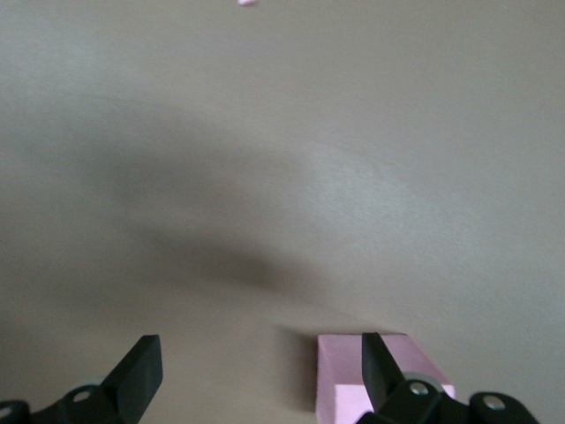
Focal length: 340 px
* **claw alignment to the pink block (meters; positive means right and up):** (+0.04, -0.04)
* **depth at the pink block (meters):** 0.18
